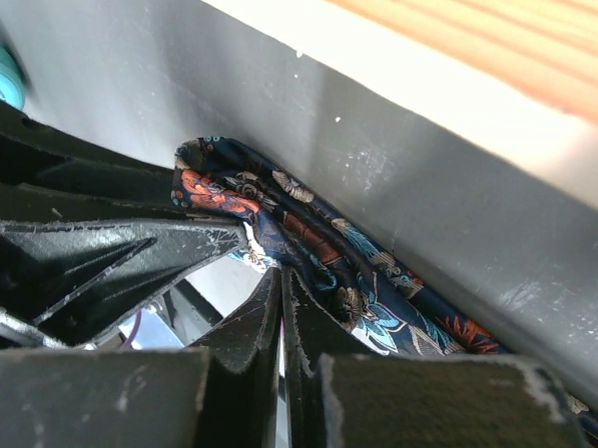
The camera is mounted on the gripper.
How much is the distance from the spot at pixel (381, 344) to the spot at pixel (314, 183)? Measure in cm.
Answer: 6.0
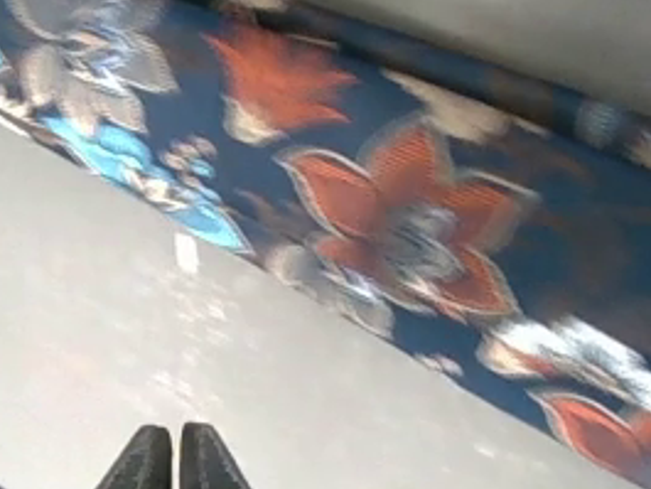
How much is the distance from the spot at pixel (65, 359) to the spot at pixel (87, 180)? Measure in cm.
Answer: 5.5
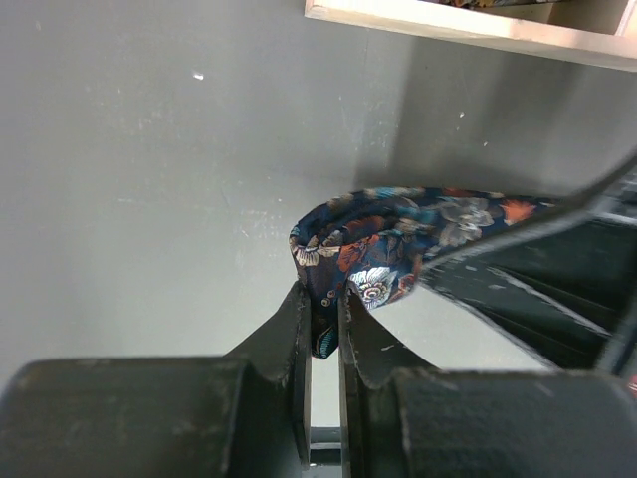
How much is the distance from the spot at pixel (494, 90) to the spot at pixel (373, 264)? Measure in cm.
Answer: 12.0
